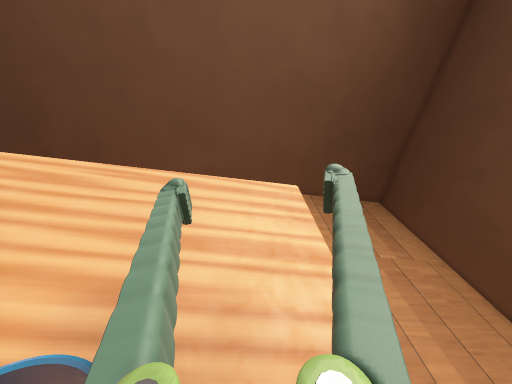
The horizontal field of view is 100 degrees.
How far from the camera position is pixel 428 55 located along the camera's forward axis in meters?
1.778

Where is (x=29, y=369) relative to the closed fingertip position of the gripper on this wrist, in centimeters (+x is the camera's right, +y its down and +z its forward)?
(-10.9, 8.9, -13.0)

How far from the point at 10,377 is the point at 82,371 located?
0.032 meters

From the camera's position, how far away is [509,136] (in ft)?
4.308

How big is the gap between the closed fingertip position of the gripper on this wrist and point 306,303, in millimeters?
165

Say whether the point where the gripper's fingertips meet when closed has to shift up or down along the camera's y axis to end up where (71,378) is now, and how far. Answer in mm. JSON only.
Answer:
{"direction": "down", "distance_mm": 100}

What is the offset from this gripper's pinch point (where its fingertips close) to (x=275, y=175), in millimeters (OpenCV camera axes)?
(200, -166, 1975)

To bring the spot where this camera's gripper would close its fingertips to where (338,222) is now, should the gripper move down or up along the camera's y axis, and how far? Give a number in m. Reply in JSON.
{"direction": "down", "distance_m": 0.021}

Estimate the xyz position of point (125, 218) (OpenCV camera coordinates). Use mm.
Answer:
(-226, 46, 373)

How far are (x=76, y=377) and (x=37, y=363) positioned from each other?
0.75 inches

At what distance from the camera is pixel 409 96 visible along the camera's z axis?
6.290 feet

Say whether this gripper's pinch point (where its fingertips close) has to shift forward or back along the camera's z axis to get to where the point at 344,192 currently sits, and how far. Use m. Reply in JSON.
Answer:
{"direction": "back", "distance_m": 0.070}

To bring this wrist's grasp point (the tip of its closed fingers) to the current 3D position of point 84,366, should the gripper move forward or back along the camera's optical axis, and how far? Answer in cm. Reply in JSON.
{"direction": "back", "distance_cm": 12.9}

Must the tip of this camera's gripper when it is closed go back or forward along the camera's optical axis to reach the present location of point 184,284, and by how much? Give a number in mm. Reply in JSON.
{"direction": "forward", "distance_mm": 40}

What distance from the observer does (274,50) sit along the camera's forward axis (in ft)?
5.622

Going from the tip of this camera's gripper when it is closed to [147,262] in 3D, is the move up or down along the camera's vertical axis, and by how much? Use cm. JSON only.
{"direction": "down", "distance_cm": 3.9}

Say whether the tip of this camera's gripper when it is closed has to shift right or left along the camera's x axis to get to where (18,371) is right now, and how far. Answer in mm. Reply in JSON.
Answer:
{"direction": "left", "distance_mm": 112}

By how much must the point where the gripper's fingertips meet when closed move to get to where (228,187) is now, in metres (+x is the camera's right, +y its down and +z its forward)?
(-0.068, -0.007, 0.303)

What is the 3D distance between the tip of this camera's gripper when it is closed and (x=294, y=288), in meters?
0.157

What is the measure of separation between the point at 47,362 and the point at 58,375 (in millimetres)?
11
